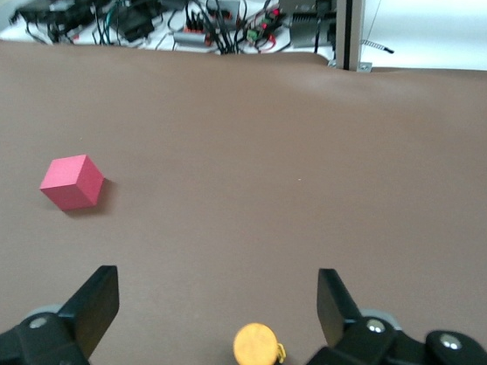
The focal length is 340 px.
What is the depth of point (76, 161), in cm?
51.7
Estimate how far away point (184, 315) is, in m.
0.393
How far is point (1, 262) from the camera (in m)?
0.493
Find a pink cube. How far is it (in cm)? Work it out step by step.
Position in the image: (73, 182)
Opposite edges: (67, 157), (75, 208)
Size in pixels = √((75 - 67)² + (208 - 157)²) = 52 px
True size ≈ 8.0 cm
Depth = focal length × true size / size in pixels = 340 × 8.0 / 52 = 52.3 cm
